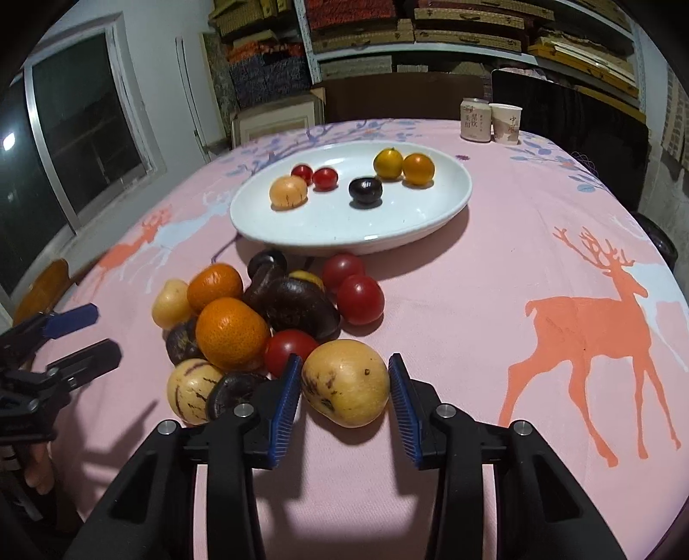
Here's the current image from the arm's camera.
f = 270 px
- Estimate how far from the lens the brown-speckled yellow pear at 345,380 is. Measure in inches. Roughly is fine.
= 4
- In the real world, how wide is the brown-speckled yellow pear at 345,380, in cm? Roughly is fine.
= 4
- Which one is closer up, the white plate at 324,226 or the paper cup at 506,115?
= white plate
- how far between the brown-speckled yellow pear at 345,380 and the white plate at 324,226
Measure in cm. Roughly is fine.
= 17
